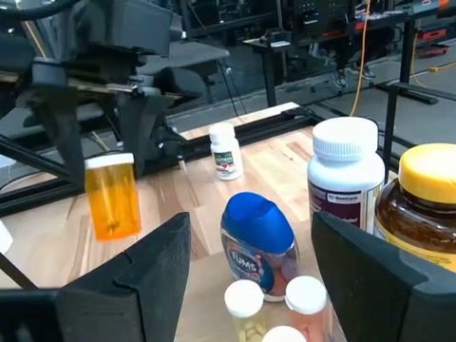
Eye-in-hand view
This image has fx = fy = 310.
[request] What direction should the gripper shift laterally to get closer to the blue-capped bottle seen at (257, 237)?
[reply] right
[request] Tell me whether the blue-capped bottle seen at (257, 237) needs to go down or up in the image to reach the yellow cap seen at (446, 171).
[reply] up
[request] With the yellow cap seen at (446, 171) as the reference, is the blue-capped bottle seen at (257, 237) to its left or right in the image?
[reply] left
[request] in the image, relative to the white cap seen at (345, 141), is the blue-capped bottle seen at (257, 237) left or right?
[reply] left
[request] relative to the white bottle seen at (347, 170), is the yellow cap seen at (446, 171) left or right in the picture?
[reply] right
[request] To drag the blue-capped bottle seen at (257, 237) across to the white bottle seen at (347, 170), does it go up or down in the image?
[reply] up
